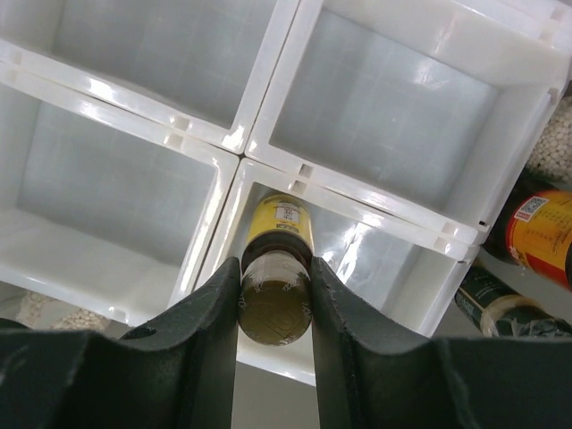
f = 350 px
To be level with the small yellow-labelled bottle near 277,224, the gripper must still advance 27 millimetres.
